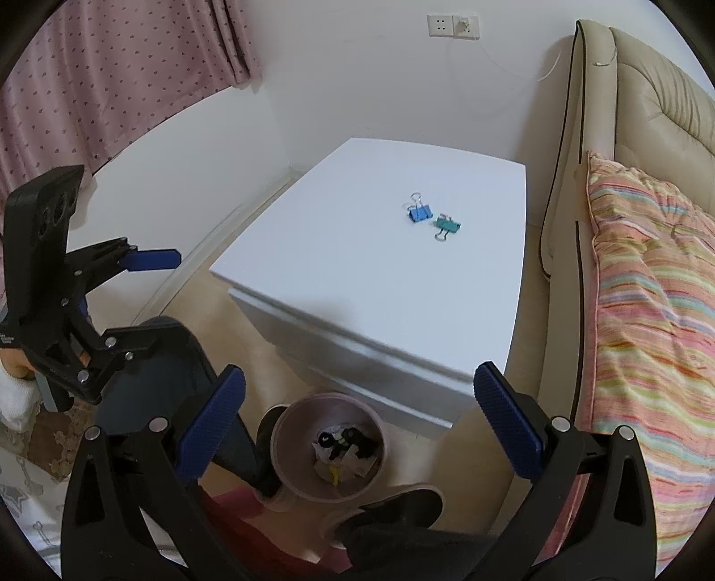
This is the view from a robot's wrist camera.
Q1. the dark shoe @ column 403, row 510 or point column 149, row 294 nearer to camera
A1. The dark shoe @ column 403, row 510.

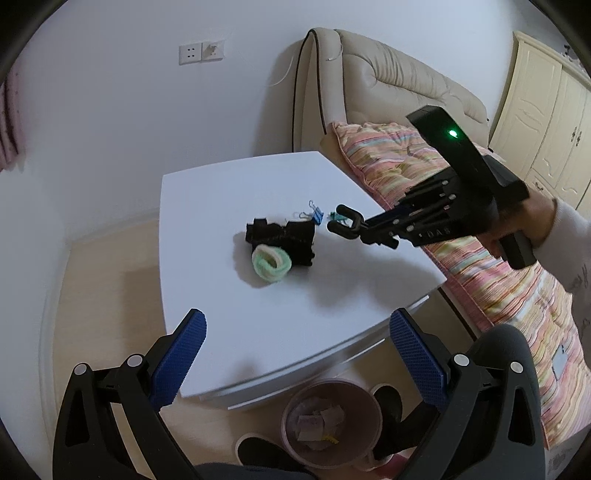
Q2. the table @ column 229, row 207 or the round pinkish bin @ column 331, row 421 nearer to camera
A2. The table.

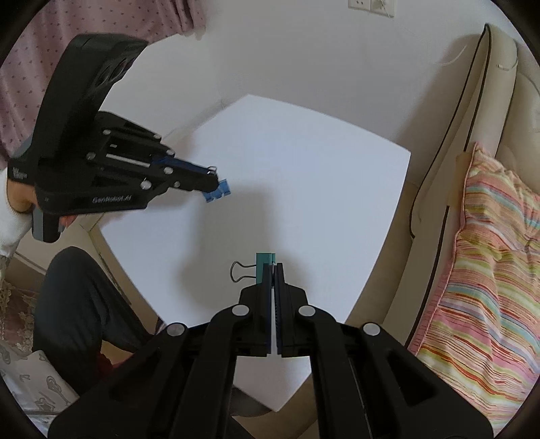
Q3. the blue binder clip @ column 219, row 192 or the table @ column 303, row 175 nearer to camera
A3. The blue binder clip.

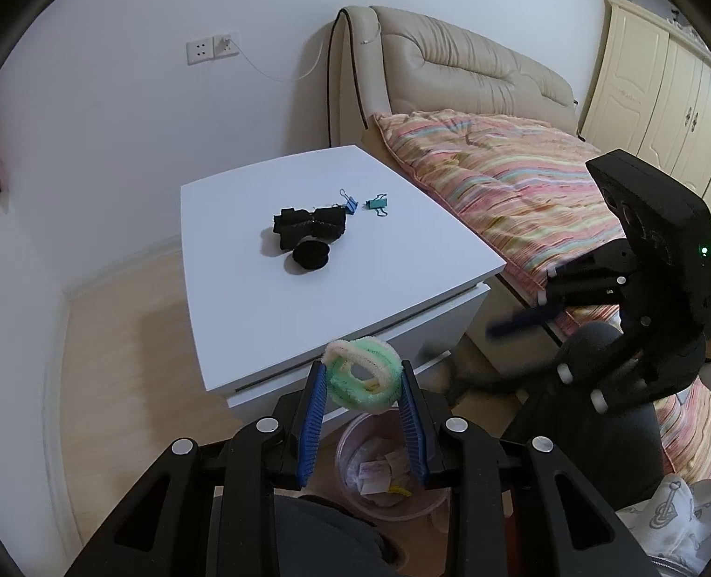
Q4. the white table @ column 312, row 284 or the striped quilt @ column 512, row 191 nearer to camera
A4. The white table.

